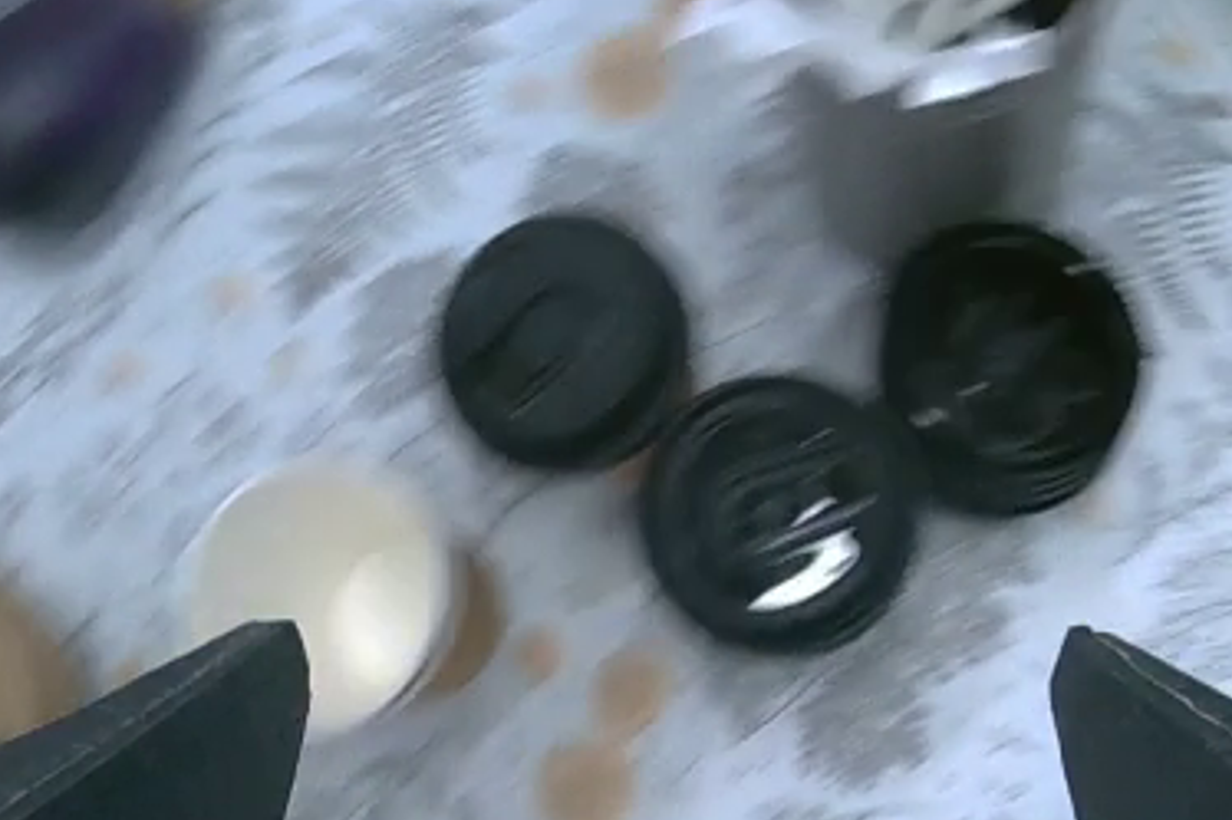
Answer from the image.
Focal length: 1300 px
Which direction, left or right in the image, do you nudge the black lid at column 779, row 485 to move it nearer the cup?
Options: right | left
Answer:
left
Suppose a caption reads 'the black lid appears on the right side of the cup'. Is the caption in error?
Options: yes | no
Answer:
no
